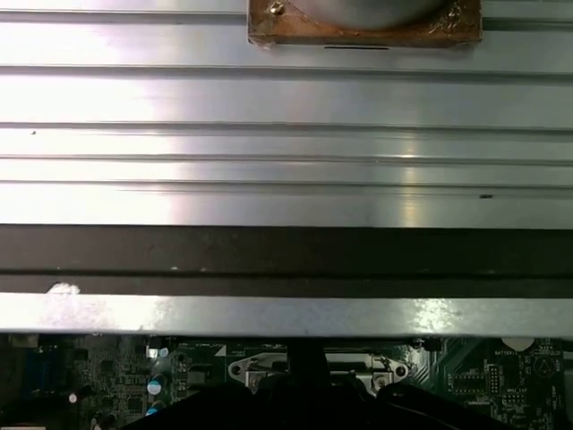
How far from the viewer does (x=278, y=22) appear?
23.7cm

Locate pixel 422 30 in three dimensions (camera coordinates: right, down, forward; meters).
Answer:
(0.093, -0.127, 0.237)

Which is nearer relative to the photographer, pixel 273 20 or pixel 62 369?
pixel 62 369

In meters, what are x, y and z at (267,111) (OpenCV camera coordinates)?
(-0.012, -0.073, 0.241)

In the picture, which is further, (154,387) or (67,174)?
(67,174)

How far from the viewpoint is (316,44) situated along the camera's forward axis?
0.798ft

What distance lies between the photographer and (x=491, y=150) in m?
0.24

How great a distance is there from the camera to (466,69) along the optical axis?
0.24m

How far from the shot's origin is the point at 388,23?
0.755 ft

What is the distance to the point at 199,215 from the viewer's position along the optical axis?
0.786 ft

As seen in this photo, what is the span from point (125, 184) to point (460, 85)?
240 mm

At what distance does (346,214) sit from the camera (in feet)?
0.80

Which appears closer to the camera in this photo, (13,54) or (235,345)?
(235,345)

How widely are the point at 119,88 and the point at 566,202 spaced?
0.32 metres

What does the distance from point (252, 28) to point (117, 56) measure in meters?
0.10

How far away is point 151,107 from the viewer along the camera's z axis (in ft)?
0.79

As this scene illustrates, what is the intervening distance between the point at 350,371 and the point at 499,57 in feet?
0.76

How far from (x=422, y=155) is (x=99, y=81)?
0.23 m

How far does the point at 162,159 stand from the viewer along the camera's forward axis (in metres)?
0.24

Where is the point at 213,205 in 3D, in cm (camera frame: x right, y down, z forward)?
(-4.8, -0.9, 24.1)

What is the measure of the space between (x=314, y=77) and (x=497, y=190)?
14.9cm
